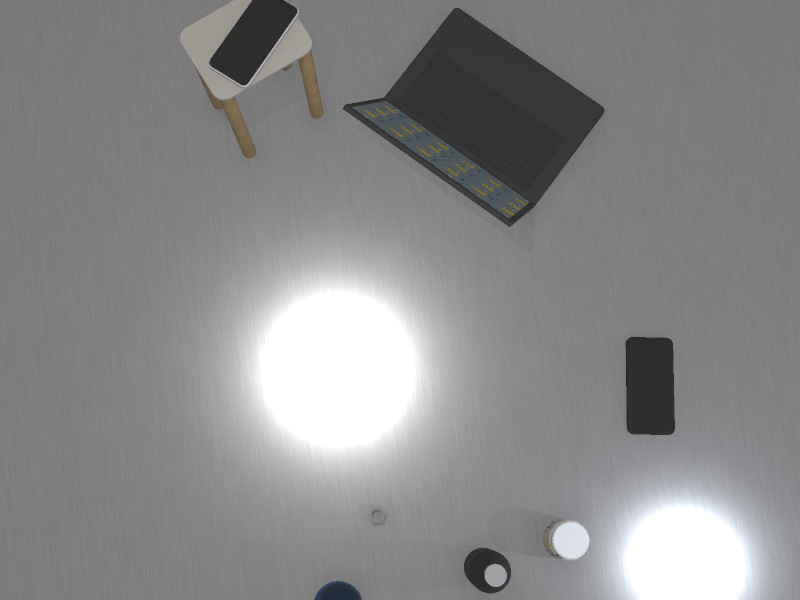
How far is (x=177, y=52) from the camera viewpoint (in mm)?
1884

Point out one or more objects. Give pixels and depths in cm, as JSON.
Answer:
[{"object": "phone", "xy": [650, 386], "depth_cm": 176.8}, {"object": "laptop", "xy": [483, 117], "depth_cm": 185.0}]

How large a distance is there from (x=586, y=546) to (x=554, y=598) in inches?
5.18

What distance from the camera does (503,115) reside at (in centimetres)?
184.9

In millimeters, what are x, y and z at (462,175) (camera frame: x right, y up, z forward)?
(97, 193, 1712)

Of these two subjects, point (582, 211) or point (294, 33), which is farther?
point (582, 211)

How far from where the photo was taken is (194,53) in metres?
1.594

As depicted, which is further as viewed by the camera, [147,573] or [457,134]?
[457,134]

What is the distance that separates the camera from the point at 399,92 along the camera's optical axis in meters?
1.858

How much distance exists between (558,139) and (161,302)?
0.709 meters

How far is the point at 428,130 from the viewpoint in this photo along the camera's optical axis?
183.6 cm

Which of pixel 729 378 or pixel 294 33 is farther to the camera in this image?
pixel 729 378

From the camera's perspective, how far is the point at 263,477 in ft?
5.736

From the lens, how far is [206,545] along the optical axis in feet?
5.671

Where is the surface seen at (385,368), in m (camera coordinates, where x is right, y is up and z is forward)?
(-0.023, -0.110, 1.781)

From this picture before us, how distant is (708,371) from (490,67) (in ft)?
2.034

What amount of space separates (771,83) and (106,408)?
1.231 metres

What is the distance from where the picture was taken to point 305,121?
1.861 metres
